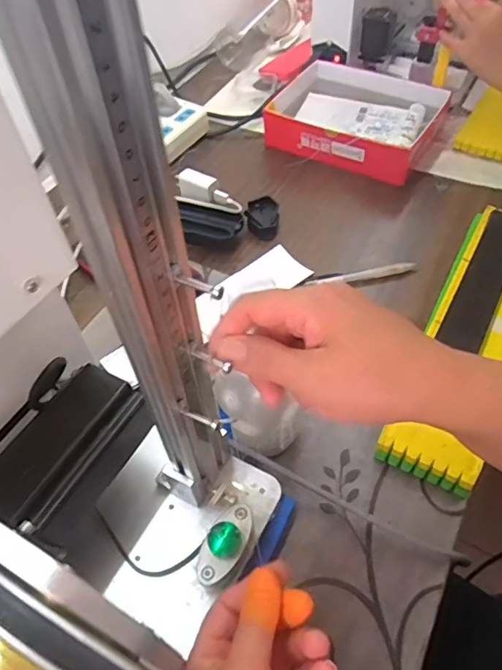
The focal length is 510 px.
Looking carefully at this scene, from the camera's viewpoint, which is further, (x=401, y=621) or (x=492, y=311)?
(x=492, y=311)

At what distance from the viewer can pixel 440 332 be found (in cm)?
47.2

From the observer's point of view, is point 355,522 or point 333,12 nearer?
point 355,522

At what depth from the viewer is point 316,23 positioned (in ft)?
2.472

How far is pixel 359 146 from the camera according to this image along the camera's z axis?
2.089ft

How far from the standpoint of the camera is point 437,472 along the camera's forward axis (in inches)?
15.85

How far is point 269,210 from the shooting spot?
0.607m

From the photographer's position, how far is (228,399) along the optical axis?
0.376 m

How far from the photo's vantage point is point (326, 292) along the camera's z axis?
0.871 feet

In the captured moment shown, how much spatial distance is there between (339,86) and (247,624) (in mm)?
732

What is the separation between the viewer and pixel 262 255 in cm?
59.1

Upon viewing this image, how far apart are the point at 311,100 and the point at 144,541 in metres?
0.648

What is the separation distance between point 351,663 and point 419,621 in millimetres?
57

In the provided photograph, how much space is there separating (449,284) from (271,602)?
363mm

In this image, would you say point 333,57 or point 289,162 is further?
point 333,57

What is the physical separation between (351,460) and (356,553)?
0.246 ft

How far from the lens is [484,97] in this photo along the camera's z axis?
67.9 centimetres

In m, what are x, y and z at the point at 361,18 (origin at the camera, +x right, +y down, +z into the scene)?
(0.159, -0.452, 0.727)

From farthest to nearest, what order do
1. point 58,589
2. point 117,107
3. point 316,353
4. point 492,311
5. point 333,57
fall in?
point 333,57 > point 492,311 > point 316,353 > point 58,589 > point 117,107

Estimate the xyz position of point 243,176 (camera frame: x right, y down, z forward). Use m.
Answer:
(-0.010, -0.222, 0.711)

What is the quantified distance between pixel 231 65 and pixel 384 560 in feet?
2.583

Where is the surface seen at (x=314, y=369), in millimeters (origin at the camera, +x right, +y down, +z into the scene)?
(33, 18, 263)

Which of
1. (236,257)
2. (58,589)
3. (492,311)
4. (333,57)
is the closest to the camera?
(58,589)
